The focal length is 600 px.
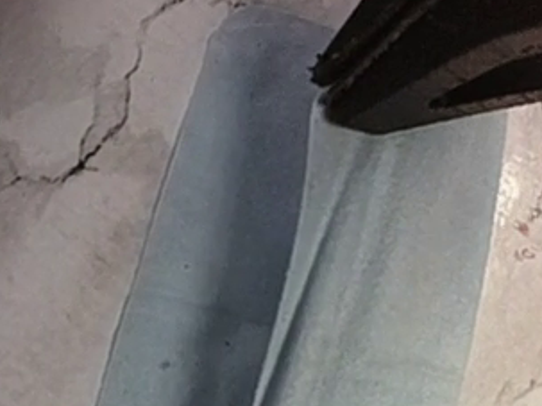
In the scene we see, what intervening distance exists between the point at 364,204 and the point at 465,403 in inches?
2.00

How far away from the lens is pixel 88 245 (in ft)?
0.381

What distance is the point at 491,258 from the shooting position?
0.134m

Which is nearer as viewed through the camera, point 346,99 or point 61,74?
point 346,99

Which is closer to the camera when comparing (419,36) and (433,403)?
(419,36)

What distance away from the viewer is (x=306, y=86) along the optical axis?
5.11 inches

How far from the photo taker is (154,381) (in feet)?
0.372

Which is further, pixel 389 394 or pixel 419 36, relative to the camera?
pixel 389 394

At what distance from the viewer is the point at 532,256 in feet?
0.448

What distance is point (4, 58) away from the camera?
119mm

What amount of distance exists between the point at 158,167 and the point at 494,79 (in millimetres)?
67

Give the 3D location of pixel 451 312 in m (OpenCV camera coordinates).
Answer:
(0.041, 0.024, 0.129)

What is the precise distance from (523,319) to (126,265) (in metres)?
0.091

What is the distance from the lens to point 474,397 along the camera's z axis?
12.8 centimetres

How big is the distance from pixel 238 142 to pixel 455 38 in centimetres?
6.0

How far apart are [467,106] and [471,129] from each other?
4.6 cm

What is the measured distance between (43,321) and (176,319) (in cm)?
2.7

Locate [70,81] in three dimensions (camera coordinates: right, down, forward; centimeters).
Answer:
(-4.2, -2.6, 12.1)

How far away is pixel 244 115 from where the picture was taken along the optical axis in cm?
12.6

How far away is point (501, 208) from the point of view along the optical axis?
0.448 ft

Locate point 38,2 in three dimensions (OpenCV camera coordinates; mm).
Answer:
(-50, -45, 123)
